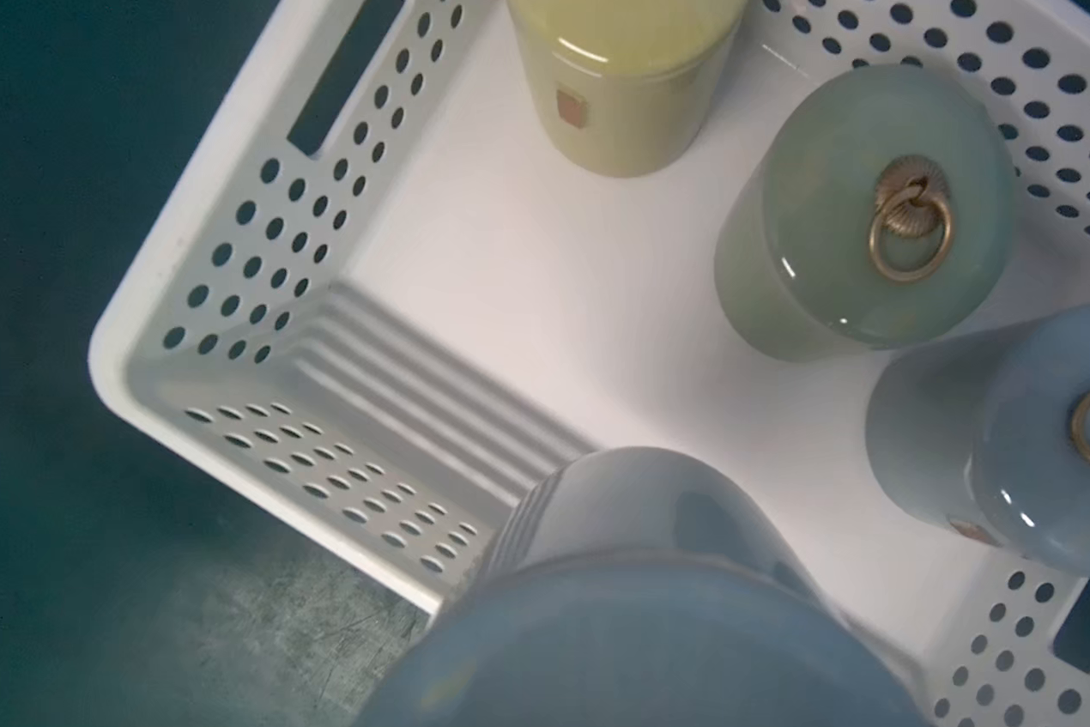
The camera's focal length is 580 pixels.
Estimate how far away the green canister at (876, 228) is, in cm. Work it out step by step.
Real size ≈ 7.8 cm
Edge pixels: (764, 158), (985, 297)
Size in the image = √((985 - 764)² + (297 - 158)²) = 261 px
Depth = focal length × real size / size in the image = 580 × 7.8 / 261 = 17.3 cm
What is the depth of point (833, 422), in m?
0.26
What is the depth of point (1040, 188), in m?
0.24
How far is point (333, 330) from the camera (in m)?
0.25
